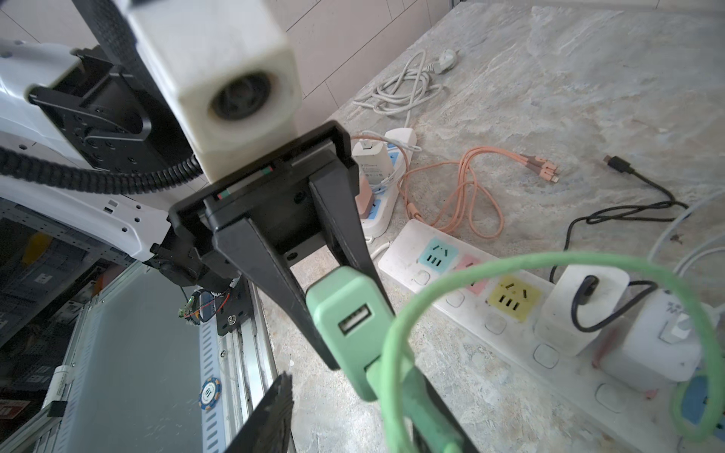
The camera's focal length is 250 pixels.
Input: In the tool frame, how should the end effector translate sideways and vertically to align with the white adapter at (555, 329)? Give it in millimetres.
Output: 149 mm to the right, 45 mm down
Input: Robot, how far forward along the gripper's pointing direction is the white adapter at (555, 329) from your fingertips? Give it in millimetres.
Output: 73 mm
